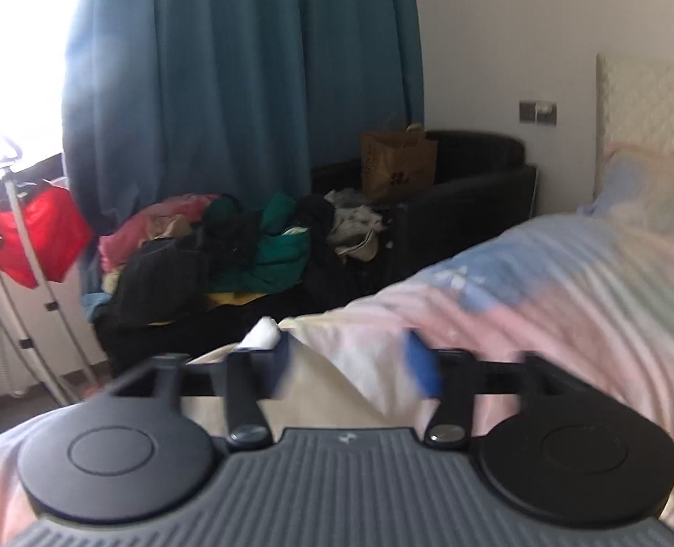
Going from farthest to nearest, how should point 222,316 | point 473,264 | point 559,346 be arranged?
point 222,316, point 473,264, point 559,346

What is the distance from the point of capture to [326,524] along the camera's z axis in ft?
0.13

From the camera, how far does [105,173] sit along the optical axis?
961 mm

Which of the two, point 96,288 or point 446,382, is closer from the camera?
point 446,382

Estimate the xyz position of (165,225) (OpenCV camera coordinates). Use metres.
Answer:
(-0.532, -0.143, 0.950)

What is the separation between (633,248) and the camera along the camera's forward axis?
46.8 cm

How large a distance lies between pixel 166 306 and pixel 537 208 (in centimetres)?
134.0

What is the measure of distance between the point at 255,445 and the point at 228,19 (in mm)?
1410

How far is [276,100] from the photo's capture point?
1.21 metres

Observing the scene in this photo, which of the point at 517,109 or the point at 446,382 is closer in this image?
the point at 446,382

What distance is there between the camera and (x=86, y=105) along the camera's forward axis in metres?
0.84

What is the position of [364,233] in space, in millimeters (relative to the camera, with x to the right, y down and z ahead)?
(87, -126, 1062)

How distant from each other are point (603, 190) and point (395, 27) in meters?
1.20

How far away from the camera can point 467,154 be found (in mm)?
1271

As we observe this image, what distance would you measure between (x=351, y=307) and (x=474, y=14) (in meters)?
1.41

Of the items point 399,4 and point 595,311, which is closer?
point 595,311

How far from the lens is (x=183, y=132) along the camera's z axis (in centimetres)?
108.3

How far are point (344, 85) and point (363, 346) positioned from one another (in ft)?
4.23

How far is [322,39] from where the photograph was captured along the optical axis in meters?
1.18

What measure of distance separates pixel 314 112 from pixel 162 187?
0.68 meters

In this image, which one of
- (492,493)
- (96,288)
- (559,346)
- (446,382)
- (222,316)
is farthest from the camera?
(96,288)

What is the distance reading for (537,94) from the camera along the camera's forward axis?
3.250 ft

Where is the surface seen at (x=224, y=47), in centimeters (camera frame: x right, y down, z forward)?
(-43.4, -84.3, 102.4)
